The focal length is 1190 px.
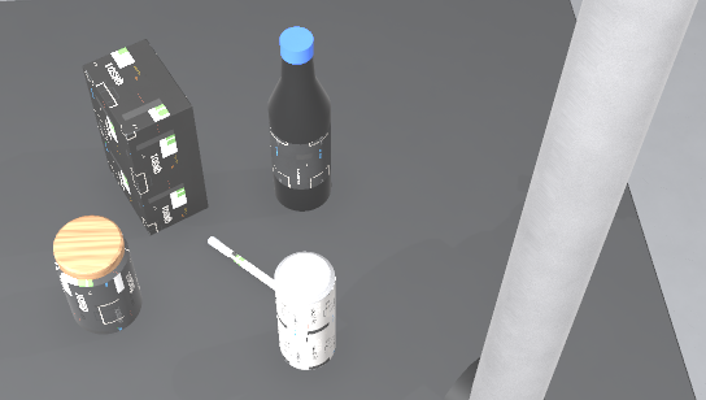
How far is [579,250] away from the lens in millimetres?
714

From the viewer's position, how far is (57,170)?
125.4 cm

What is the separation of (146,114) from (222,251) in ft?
0.587

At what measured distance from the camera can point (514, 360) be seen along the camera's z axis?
82.3cm

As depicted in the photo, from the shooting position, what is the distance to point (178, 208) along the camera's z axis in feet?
3.938

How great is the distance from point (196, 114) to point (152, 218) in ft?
0.523

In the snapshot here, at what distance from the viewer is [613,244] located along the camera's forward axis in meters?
1.209

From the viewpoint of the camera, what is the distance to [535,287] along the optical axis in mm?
753

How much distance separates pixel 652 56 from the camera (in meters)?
0.584

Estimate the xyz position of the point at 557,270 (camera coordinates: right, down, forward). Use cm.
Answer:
(12.6, 4.4, 73.2)

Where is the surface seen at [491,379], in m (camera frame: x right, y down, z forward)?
(0.100, 0.130, 0.860)

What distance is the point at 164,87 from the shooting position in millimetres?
1102

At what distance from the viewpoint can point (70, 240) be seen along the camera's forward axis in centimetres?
106.8

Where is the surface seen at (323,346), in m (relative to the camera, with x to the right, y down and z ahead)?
(-0.027, 0.134, 1.094)
